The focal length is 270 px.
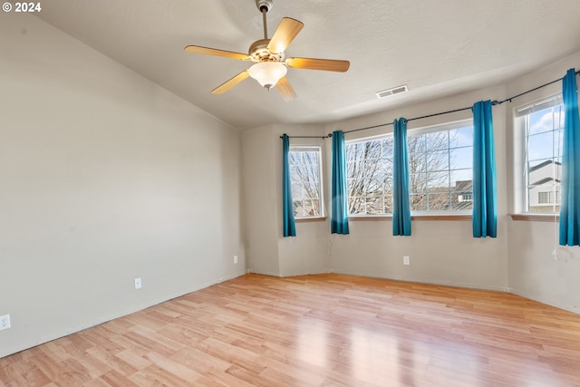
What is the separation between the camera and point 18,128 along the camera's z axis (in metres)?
2.34

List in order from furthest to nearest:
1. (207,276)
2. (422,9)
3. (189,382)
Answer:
(207,276), (422,9), (189,382)

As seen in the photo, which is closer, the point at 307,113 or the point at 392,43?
the point at 392,43

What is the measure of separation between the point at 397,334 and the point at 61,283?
3.15m

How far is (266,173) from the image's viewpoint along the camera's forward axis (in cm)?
440

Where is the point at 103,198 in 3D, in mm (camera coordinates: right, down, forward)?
(-2015, 49, 2873)

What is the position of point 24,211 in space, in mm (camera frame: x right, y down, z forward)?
(-2348, 160, 2344)

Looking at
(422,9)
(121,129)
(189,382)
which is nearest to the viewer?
(189,382)

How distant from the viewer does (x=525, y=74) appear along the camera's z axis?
296 centimetres

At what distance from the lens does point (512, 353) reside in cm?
198

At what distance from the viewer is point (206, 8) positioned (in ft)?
7.44

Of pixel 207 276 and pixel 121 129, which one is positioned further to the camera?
pixel 207 276

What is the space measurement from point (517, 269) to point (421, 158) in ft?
5.69

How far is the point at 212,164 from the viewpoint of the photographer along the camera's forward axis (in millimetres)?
4133

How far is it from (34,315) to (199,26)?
9.84 feet

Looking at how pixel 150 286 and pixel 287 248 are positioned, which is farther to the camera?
pixel 287 248

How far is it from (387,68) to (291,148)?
200 cm

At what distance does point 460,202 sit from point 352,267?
5.92 feet

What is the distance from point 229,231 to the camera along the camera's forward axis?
435 cm

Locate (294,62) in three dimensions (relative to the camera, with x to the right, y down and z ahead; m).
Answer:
(0.04, -0.98, 1.97)

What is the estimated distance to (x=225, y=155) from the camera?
4363mm

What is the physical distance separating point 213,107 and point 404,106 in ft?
9.05

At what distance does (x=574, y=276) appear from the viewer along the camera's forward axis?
2598 mm
